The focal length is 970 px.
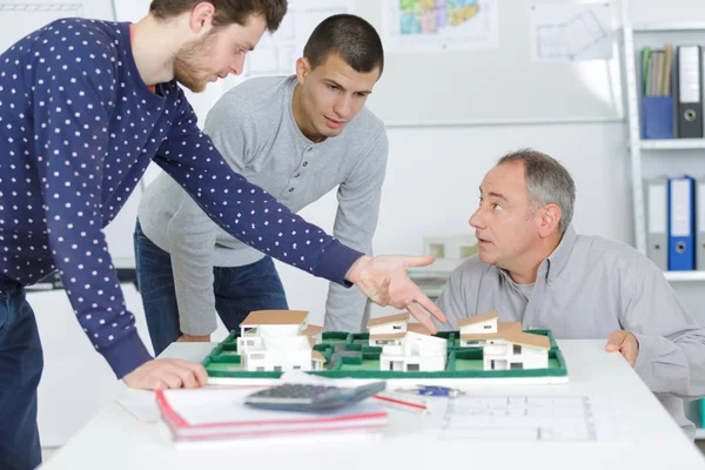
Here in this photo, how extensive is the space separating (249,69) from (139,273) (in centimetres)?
122

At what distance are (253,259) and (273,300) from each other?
0.44ft

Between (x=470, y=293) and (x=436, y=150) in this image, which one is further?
(x=436, y=150)

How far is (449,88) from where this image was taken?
3.51 metres

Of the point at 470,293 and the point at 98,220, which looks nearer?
the point at 98,220

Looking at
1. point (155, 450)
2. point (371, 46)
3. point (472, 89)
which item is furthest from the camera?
point (472, 89)

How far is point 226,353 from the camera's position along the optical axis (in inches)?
64.5

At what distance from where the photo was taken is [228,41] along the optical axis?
1.50 metres

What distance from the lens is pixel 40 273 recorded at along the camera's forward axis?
1.67 m

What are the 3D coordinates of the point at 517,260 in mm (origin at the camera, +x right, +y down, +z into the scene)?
(378, 58, 2219)

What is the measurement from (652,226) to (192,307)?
175 cm

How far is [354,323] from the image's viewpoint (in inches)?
96.5

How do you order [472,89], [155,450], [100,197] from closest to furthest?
[155,450] → [100,197] → [472,89]

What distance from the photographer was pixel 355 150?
95.2 inches

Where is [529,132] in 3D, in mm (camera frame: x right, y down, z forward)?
(640, -372, 3506)

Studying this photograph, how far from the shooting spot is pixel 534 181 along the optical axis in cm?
224

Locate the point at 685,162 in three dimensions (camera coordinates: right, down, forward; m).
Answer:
(1.21, -0.26, 3.52)

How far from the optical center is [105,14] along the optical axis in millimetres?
3545

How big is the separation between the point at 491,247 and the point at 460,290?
16 cm

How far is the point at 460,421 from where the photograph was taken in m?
1.29

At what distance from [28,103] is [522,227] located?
117 centimetres

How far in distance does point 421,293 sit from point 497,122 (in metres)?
1.96

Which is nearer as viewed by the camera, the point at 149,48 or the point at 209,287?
the point at 149,48
